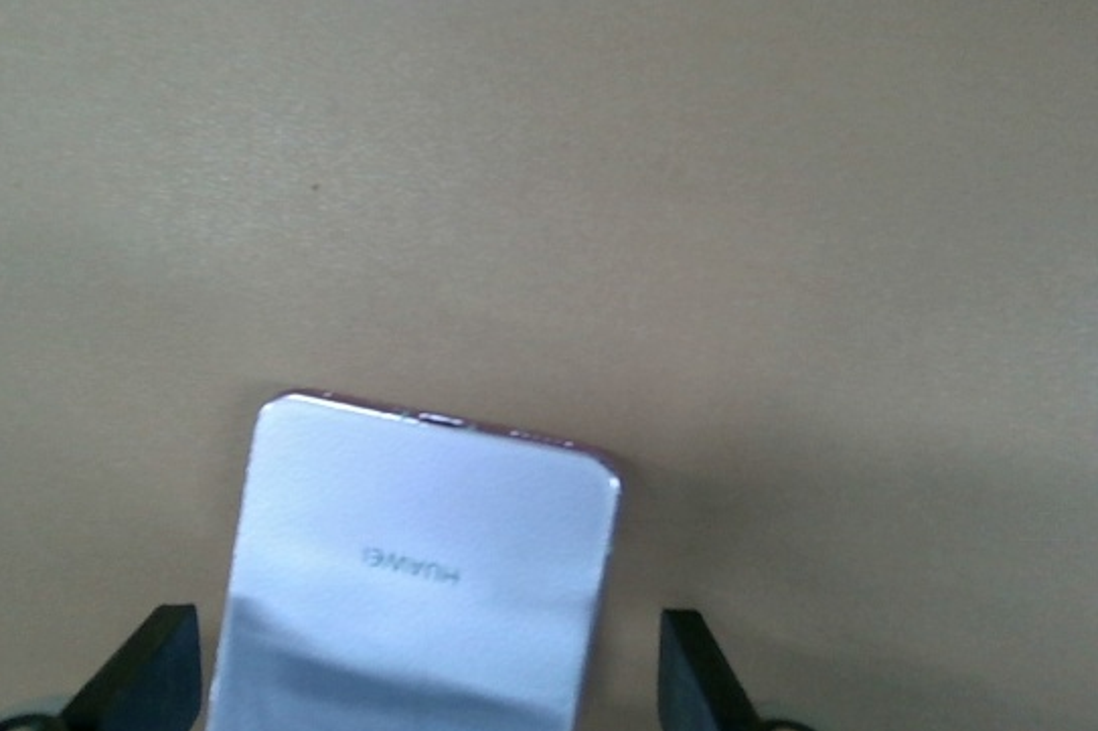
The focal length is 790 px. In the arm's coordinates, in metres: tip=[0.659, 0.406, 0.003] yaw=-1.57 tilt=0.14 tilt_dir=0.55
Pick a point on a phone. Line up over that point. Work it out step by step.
Phone: pixel (414, 614)
Going straight down, the gripper lands at: (437, 628)
Error right in the image ≈ -0.003 m
Error up in the image ≈ 0.005 m
Image right, in the arm's axes = (cos(yaw), sin(yaw)) = (cos(-1.57), sin(-1.57)) = (0.001, -1.000)
Image up, in the arm's axes = (-sin(yaw), cos(yaw)) = (1.000, 0.001)
Move = error right × image right + error up × image up = -0.003 × (0.001, -1.000) + 0.005 × (1.000, 0.001) = (0.005, 0.003) m
New position = tip + move = (0.659, 0.406) + (0.005, 0.003) = (0.664, 0.409) m
Distance to move = √(0.005² + 0.003²) = 0.006 m
Lined up already (within 0.02 m)? 0.006 < 0.02, so yes
